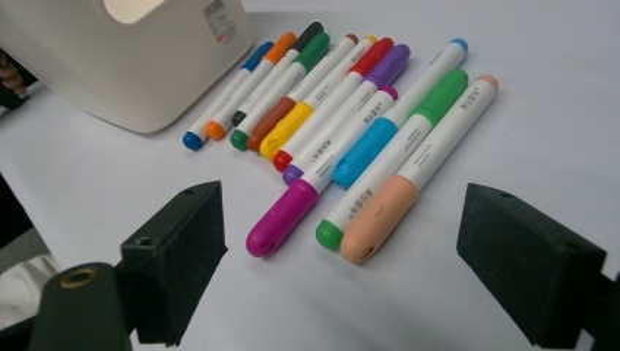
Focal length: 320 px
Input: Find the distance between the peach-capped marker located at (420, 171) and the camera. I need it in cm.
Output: 15.9 centimetres
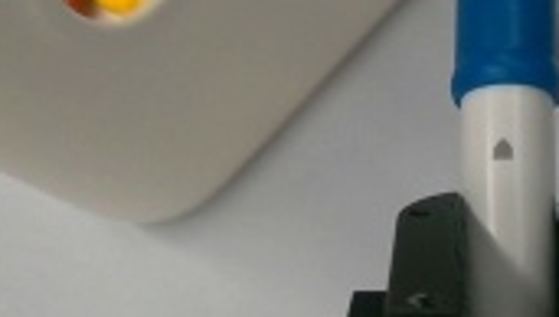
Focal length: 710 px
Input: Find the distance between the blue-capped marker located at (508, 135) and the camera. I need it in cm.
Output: 9.5 centimetres
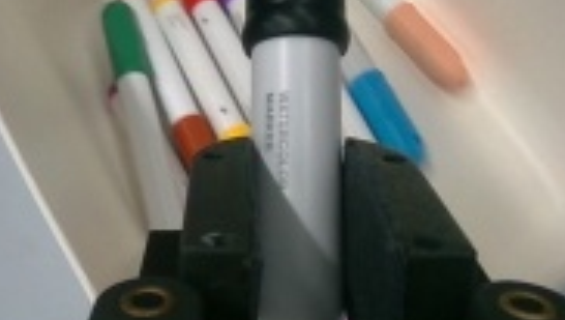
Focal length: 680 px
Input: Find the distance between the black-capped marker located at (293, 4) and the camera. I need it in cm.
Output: 10.2 centimetres
